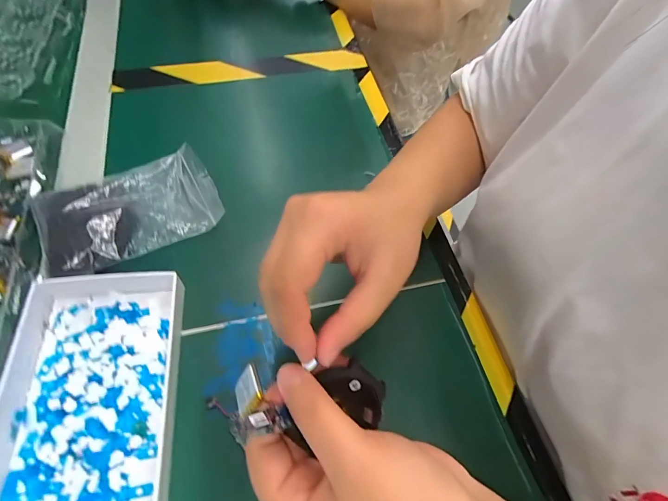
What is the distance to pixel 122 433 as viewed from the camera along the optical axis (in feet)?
0.773

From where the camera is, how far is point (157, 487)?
0.223 metres

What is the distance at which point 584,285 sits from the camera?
188 millimetres

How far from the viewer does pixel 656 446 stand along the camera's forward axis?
0.155 metres

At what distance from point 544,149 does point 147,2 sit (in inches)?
23.66

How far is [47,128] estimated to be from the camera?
13.99 inches

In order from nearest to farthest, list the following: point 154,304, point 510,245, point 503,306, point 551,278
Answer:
1. point 551,278
2. point 510,245
3. point 503,306
4. point 154,304

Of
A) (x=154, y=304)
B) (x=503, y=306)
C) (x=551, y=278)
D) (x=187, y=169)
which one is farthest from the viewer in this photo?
(x=187, y=169)

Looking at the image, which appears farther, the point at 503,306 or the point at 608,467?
the point at 503,306

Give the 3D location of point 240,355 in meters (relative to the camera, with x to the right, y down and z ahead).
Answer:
(-0.068, 0.077, 0.266)

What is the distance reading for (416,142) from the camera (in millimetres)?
304

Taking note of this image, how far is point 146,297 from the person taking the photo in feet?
0.928

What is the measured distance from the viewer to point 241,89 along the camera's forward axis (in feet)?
1.418

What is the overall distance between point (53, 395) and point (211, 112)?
333 mm

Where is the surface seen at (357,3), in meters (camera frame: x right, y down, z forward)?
(0.032, -0.336, 0.495)

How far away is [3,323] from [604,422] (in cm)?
38.7

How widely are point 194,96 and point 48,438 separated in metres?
0.358

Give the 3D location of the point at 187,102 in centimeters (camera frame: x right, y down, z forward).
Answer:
(-17.2, -17.4, 42.9)

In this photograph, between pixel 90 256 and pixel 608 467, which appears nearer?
pixel 608 467

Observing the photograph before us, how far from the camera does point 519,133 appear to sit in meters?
0.242

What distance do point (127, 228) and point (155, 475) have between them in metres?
0.185

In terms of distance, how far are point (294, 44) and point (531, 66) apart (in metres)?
0.450

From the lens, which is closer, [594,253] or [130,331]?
[594,253]
